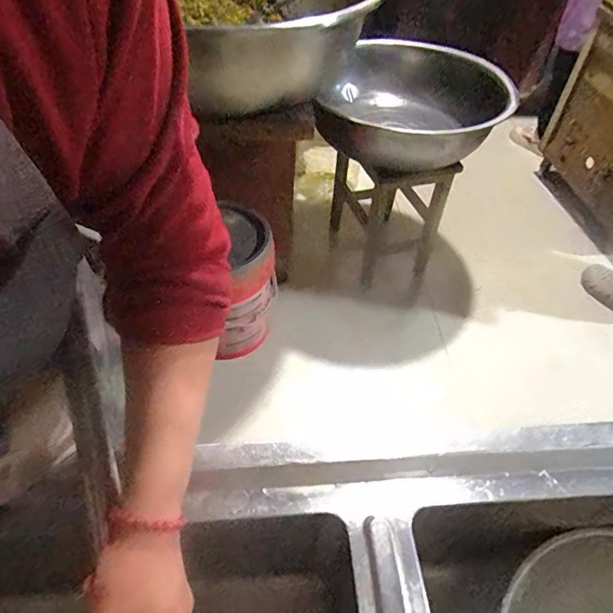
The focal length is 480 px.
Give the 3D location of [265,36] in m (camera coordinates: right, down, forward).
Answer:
(-0.101, -0.664, 1.174)

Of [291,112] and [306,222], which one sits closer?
[291,112]

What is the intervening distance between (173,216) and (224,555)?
0.445 meters

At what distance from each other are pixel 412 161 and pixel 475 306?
0.545 metres

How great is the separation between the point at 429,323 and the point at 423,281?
245 mm

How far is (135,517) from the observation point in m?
0.311

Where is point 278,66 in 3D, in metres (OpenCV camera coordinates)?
(-0.070, -0.610, 1.211)

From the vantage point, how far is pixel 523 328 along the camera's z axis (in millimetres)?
1572

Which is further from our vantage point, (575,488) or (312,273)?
(312,273)

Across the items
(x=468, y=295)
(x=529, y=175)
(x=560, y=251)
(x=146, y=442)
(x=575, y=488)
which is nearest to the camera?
(x=146, y=442)

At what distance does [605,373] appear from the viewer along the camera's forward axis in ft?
4.793

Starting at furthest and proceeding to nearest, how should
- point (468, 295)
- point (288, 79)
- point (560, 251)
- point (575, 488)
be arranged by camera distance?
point (560, 251) → point (468, 295) → point (288, 79) → point (575, 488)

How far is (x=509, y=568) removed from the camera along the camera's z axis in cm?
50.3

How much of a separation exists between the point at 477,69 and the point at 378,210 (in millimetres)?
533

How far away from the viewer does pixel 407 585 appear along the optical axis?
0.380 metres

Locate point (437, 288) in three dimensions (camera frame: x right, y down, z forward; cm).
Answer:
(48.6, -6.8, 177.0)

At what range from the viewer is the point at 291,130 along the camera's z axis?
4.157ft

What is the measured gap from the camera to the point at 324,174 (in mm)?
2100

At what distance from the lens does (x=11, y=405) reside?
364mm

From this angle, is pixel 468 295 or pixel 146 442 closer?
pixel 146 442

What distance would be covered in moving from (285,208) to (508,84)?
794 millimetres

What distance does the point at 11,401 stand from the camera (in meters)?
0.362

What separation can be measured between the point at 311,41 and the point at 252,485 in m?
1.060
